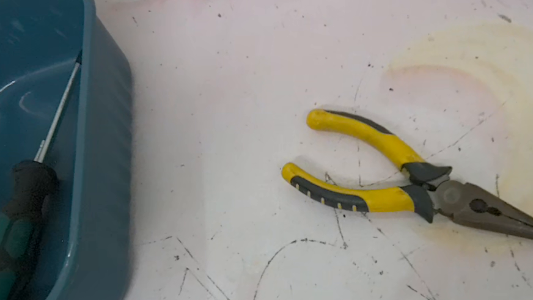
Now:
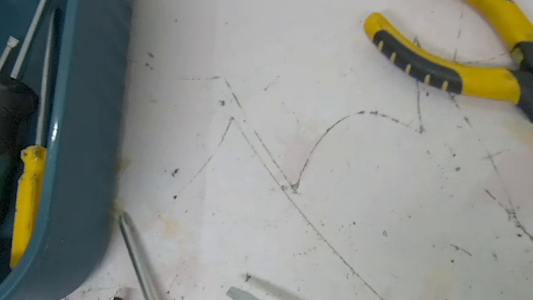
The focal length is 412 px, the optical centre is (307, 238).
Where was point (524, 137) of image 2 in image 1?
[428, 234]
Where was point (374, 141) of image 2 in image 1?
[308, 264]
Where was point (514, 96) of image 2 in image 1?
[410, 206]
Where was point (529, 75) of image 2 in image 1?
[417, 187]
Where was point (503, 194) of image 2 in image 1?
[422, 286]
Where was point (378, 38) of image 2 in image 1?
[294, 181]
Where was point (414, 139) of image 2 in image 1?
[341, 255]
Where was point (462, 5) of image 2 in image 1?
[357, 140]
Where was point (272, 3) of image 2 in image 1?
[207, 168]
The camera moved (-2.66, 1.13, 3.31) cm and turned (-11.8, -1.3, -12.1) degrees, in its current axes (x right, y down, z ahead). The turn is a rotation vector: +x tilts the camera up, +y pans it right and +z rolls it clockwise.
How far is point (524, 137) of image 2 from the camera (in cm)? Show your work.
Match in image 1: (428, 234)
Lens distortion: small, but non-square pixels can throw off triangulation
Depth ≈ 20.3 cm
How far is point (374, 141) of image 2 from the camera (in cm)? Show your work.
Match in image 1: (308, 264)
Lens distortion: small, but non-square pixels can throw off triangulation
Depth ≈ 21.7 cm
